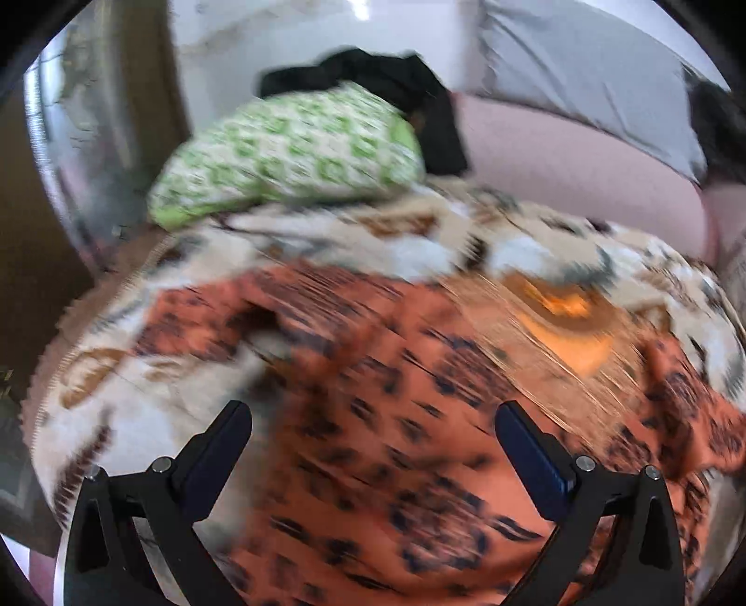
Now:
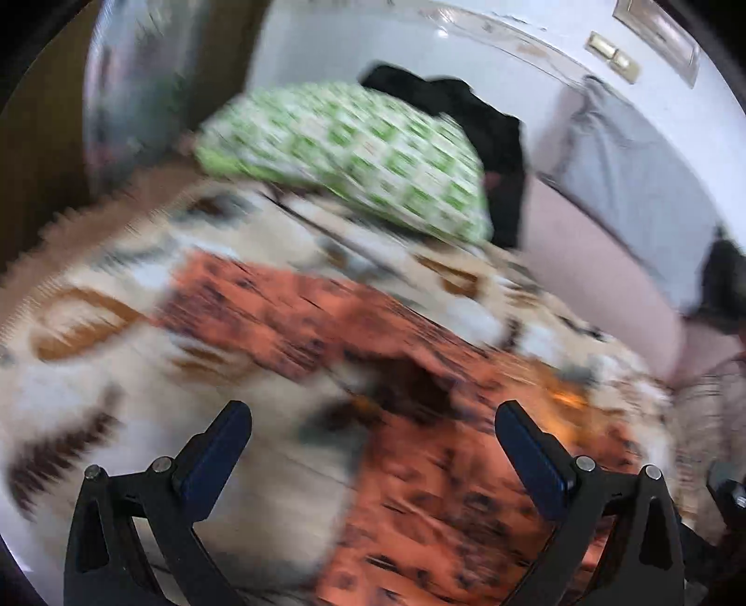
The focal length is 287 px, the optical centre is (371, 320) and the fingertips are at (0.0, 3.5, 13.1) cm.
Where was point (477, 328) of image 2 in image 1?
[423, 260]
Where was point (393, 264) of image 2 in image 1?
[323, 235]
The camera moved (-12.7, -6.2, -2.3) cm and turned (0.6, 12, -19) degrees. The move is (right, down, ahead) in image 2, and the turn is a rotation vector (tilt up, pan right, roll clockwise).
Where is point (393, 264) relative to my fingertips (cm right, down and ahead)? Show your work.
Match in image 1: (323, 235)
Lens distortion: small
With the camera's turn undone = (323, 235) rotated by (-0.6, -12, 19) degrees = (292, 213)
Shift in x = 292 - 393 = -101 px
Pixels from centre = 292 - 371 = -79 px
Depth = (focal length * move right - pixels from centre * move ahead) / shift = (287 * (-12.7) - (-79) * (-2.3)) / (-101) = (-3644.9 - 181.7) / (-101) = -3826.6 / (-101) = 37.9 cm
Right of the camera = (x - centre x) * depth / focal length = (393 - 371) * 37.9 / 287 = 2.9 cm
Down from the camera = (y - centre y) * depth / focal length = (264 - 320) * 37.9 / 287 = -7.4 cm
Offset = (right, down, depth) - fingertips = (2.9, -7.4, 37.9) - (0.0, 3.5, 13.1) = (2.9, -10.9, 24.8) cm
Would the fingertips close on that exact spot? no
